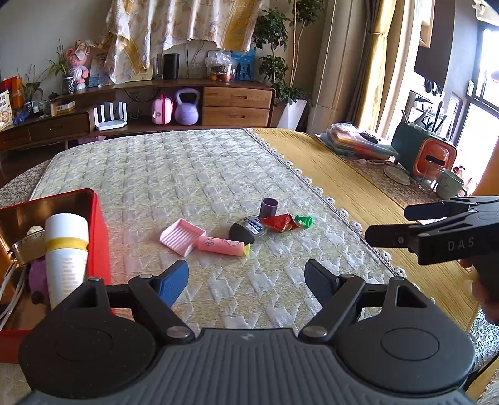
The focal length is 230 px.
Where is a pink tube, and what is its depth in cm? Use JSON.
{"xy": [215, 245], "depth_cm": 26.2}
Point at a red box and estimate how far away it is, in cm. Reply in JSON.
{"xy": [84, 200], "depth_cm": 23.6}
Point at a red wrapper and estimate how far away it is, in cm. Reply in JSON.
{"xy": [284, 222], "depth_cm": 29.3}
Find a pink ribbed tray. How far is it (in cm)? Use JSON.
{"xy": [181, 236], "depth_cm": 27.8}
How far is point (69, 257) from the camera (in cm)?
14.4
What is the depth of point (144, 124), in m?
1.52
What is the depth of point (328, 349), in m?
0.05
